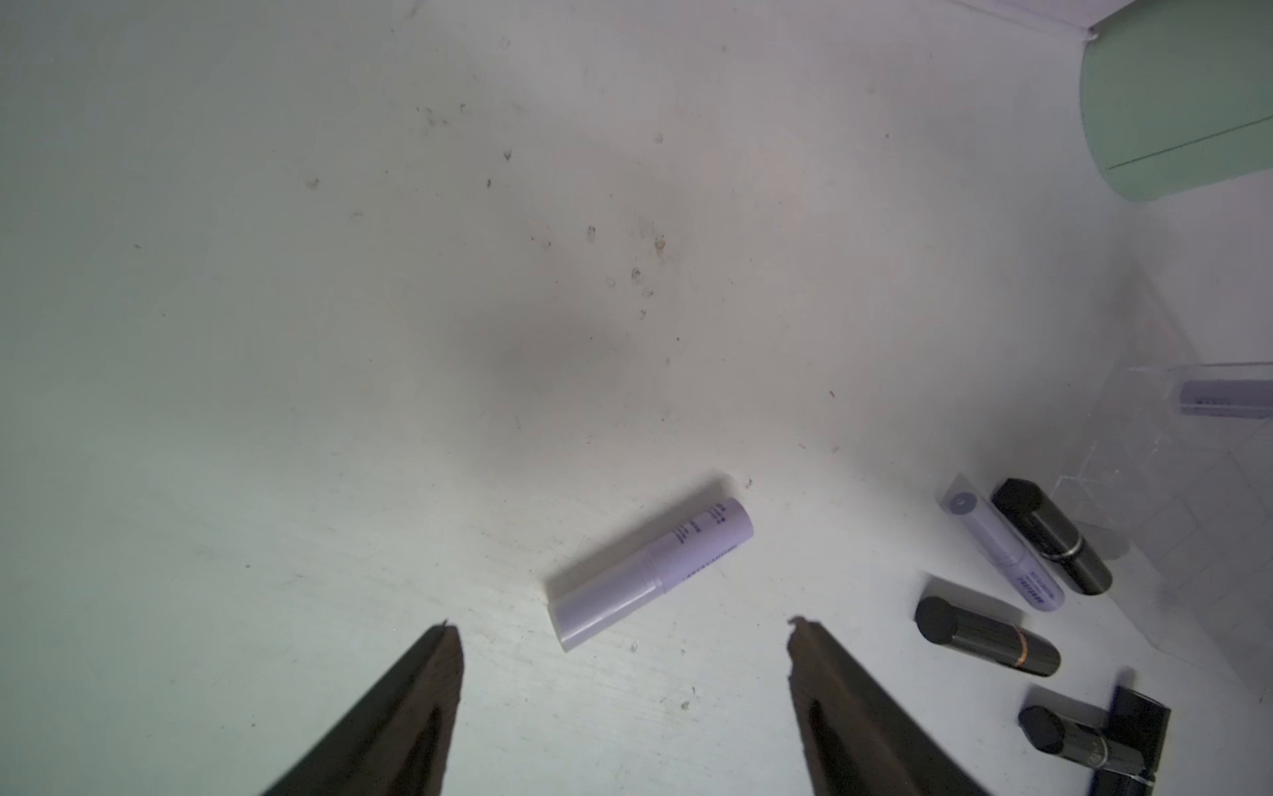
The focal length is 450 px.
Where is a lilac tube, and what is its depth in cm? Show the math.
Location: (696, 542)
Opposite edges: (555, 629), (746, 514)
Size in pixels = √((746 - 555)² + (629 - 514)²) = 223 px
Physical size ≈ 8.0 cm
Distance = focal length × physical size / size in pixels = 450 × 8.0 / 223 = 16.1 cm
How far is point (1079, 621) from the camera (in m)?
0.257
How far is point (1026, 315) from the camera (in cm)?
23.3
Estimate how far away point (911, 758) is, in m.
0.060
